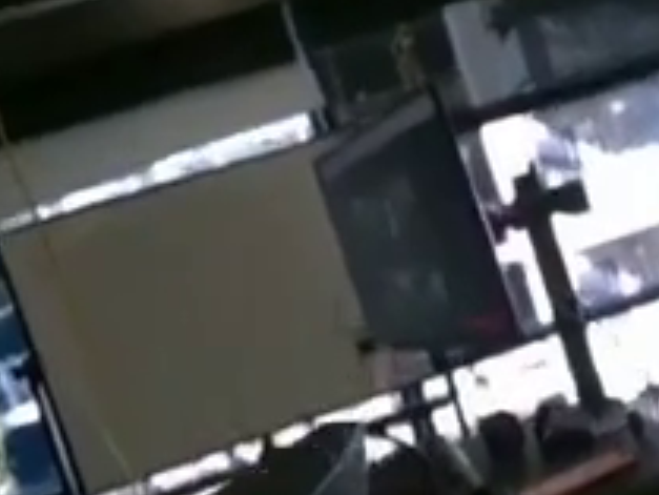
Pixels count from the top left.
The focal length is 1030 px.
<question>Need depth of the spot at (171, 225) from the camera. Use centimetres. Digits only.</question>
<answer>294</answer>
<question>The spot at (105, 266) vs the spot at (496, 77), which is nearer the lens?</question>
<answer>spot at (105, 266)</answer>
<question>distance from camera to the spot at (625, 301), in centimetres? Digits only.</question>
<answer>333</answer>
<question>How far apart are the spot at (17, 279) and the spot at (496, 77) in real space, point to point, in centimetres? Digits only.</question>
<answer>165</answer>
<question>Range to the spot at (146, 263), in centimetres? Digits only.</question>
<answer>295</answer>
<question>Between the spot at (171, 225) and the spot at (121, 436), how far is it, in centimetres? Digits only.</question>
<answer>60</answer>
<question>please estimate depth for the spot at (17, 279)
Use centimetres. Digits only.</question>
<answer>297</answer>
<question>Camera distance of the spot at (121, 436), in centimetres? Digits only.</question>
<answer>294</answer>
